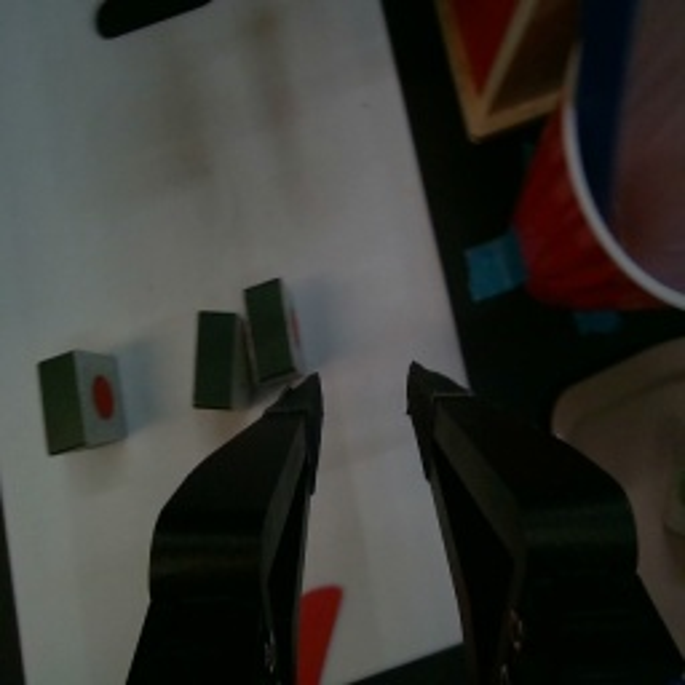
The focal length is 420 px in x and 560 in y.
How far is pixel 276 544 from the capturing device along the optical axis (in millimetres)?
81

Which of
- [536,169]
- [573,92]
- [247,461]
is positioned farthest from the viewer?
[536,169]

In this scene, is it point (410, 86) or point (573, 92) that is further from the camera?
point (410, 86)

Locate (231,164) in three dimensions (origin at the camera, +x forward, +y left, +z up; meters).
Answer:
(0.252, 0.069, 0.081)

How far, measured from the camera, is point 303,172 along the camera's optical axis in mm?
250

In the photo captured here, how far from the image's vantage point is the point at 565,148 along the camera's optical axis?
14.1 centimetres

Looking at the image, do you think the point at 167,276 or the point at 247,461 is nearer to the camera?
the point at 247,461

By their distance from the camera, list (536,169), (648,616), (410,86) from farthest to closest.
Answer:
(410,86)
(536,169)
(648,616)

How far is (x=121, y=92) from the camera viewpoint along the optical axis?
257 mm

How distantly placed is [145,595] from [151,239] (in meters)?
0.15

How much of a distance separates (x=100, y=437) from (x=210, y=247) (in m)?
0.10

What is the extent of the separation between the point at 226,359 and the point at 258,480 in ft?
0.46

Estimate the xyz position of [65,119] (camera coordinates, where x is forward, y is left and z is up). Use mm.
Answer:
(257, 173, 104)

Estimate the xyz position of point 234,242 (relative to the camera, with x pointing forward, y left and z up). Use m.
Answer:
(0.248, 0.066, 0.045)

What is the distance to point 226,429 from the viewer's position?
23.8cm

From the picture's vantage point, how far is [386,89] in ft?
0.83

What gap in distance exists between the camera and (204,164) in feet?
0.83

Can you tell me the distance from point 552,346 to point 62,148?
30.7 cm

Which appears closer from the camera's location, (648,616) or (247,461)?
(648,616)

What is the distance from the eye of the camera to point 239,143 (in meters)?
0.25

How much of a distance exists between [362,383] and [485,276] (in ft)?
0.28

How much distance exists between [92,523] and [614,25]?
0.972ft

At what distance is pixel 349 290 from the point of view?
244 millimetres
